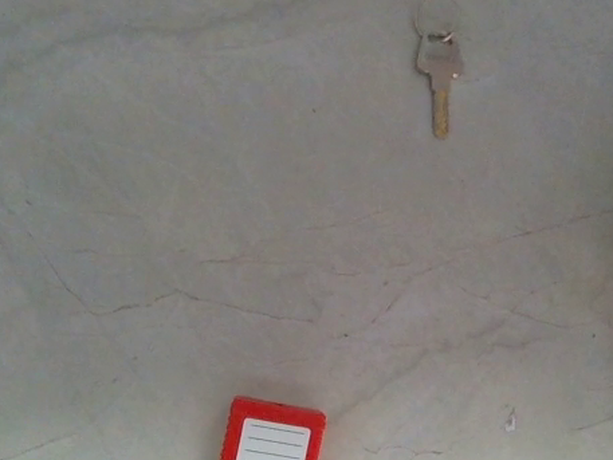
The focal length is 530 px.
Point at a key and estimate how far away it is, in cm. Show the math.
Location: (440, 61)
Edges: (439, 36), (439, 137)
Span in pixels = 137 - 36 = 101 px
Physical span ≈ 5.0 cm
Distance = focal length · physical span / span in pixels = 530 · 5.0 / 101 = 26.2 cm
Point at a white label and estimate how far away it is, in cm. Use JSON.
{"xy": [272, 448], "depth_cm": 20.9}
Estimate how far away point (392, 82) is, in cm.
25.1
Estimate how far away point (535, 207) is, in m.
0.260
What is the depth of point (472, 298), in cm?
25.1
